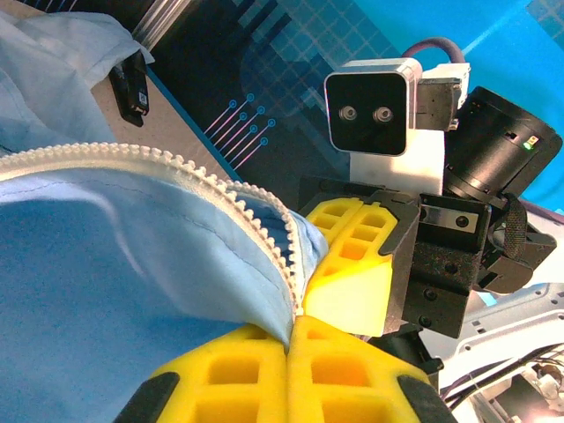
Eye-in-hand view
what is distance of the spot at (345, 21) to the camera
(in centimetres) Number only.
67.4

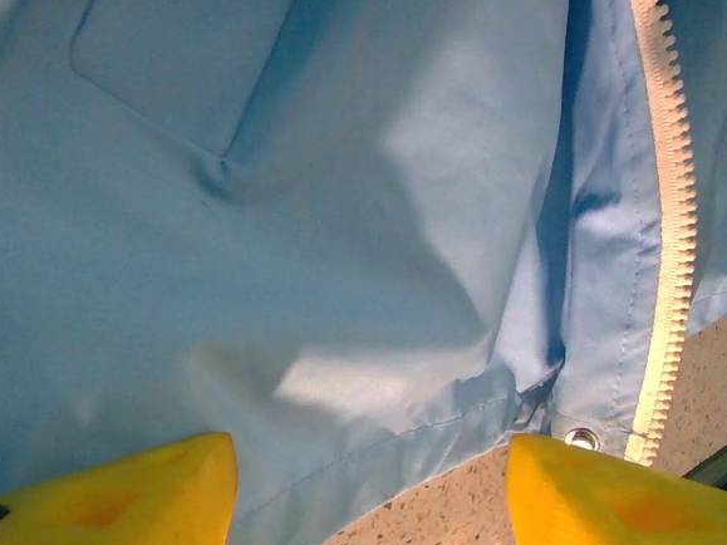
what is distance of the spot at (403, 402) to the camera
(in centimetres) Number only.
12.9

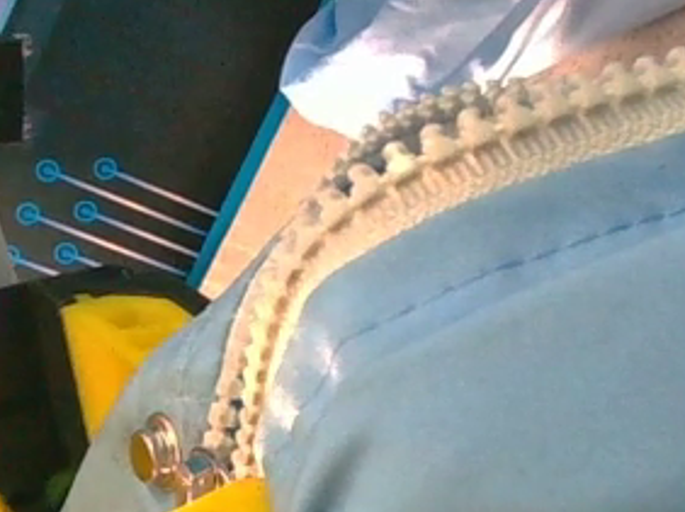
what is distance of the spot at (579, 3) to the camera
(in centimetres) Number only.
35.6

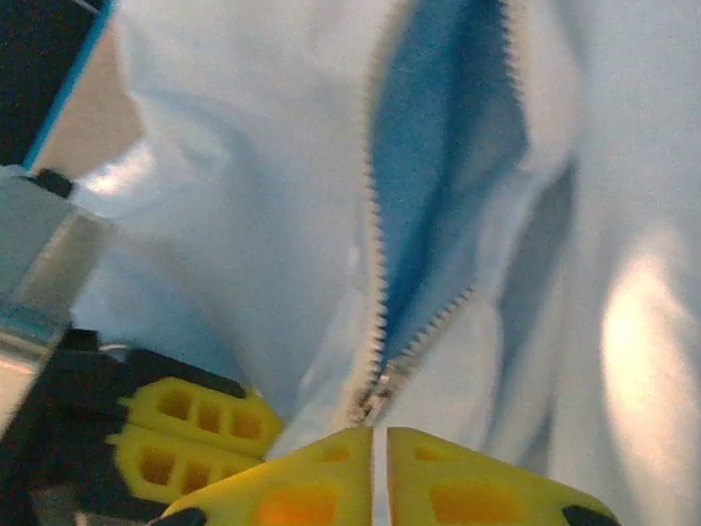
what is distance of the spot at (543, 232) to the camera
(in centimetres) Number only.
16.4

